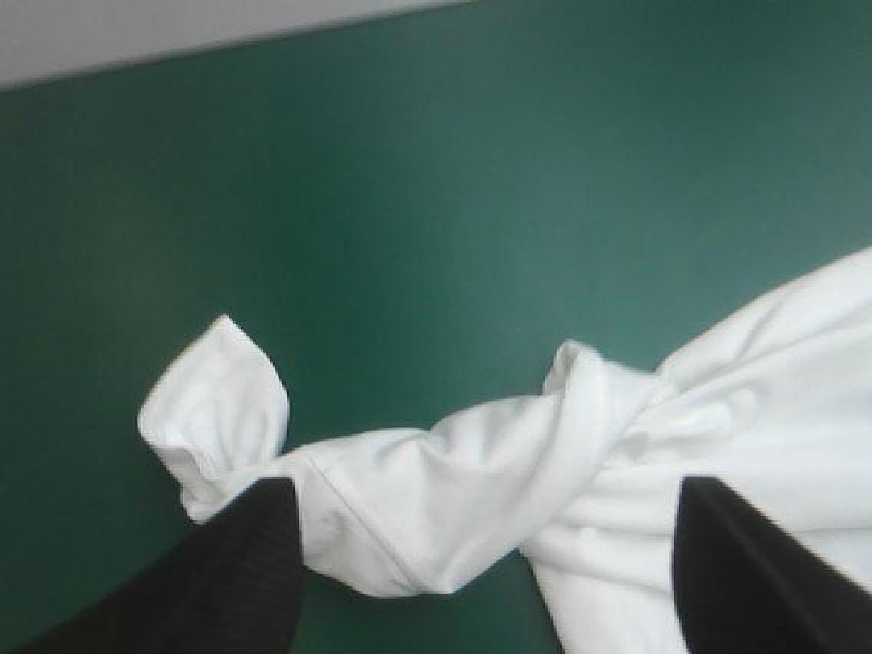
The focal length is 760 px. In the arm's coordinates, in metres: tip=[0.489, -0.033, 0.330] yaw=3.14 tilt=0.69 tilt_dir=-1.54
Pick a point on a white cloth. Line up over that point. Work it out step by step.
White cloth: pixel (831, 399)
Where the gripper would land: (508, 570)
Error right in the picture ≈ 0.137 m
Error up in the picture ≈ 0.062 m
Picture right, in the arm's axes = (cos(yaw), sin(yaw)) = (cos(3.14), sin(3.14)) = (-1.000, 0.002)
Picture up, in the arm's axes = (-sin(yaw), cos(yaw)) = (-0.002, -1.000)
Move = error right × picture right + error up × picture up = 0.137 × (-1.000, 0.002) + 0.062 × (-0.002, -1.000) = (-0.137, -0.062) m
New position = tip + move = (0.489, -0.033) + (-0.137, -0.062) = (0.352, -0.095) m
Length of the move = √((-0.137)² + (-0.062)²) = 0.150 m
Already lined up (within 0.02 m)? 0.150 ≥ 0.02, so no
